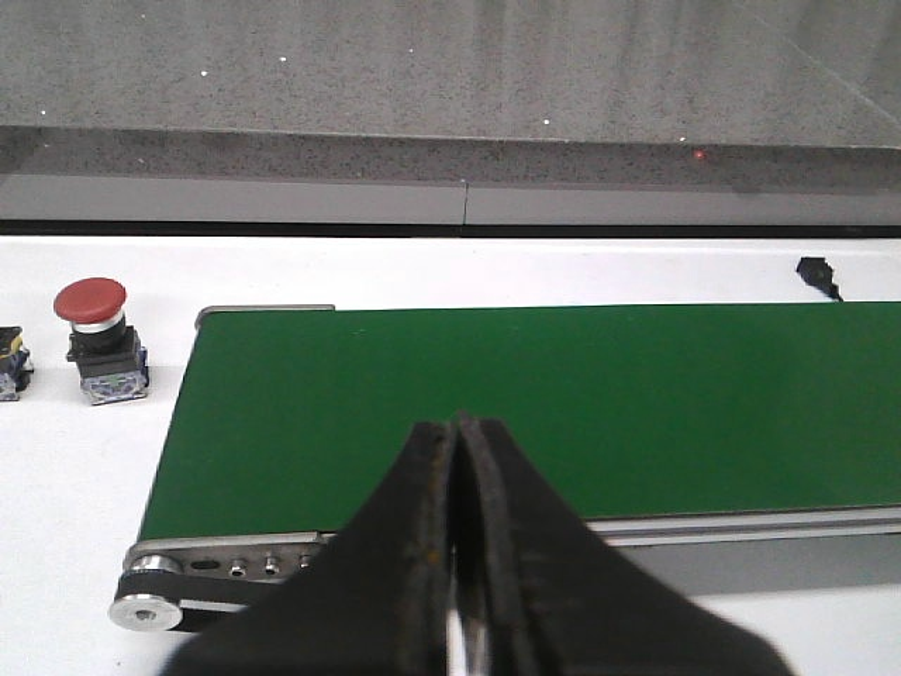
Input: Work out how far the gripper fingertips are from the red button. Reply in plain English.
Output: The red button sits 0.36 m from the gripper's fingertips.
